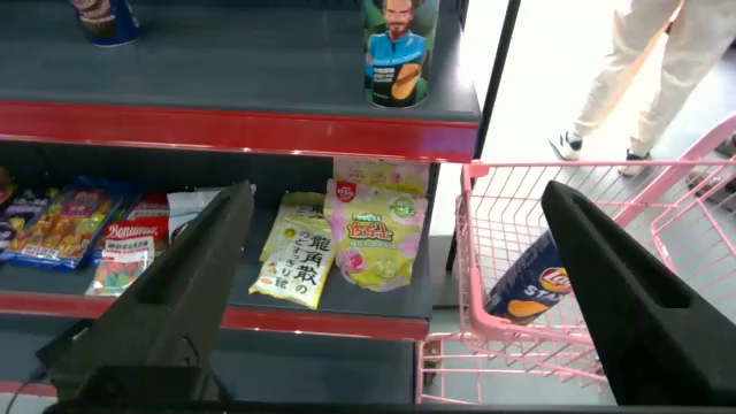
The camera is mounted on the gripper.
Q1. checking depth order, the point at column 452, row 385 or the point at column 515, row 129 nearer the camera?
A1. The point at column 452, row 385

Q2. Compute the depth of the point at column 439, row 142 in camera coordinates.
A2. Approx. 375 millimeters

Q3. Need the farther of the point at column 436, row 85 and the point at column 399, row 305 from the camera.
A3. The point at column 399, row 305

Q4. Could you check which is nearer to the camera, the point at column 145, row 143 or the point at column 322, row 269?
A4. The point at column 145, row 143

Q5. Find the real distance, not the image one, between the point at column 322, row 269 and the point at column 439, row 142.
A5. Approx. 416 millimeters

